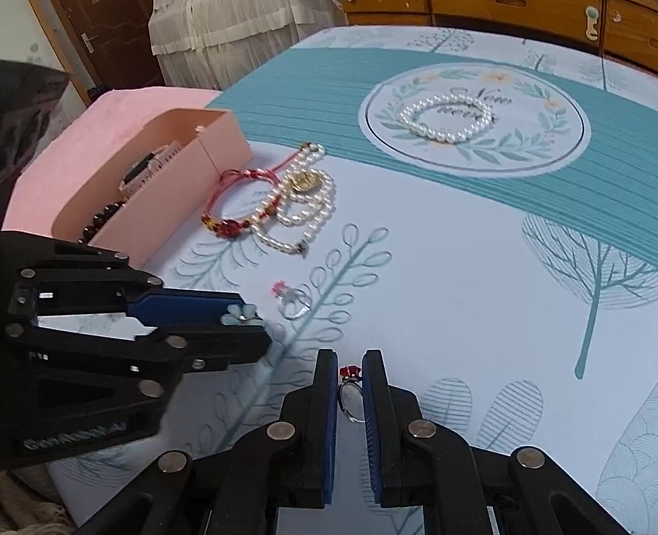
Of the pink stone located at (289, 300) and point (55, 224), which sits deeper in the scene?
point (55, 224)

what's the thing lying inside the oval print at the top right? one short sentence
It's a white pearl-like bead bracelet.

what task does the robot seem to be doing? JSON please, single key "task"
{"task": "picking up rings and sorting jewelry"}

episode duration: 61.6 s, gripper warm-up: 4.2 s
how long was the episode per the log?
61.6 s

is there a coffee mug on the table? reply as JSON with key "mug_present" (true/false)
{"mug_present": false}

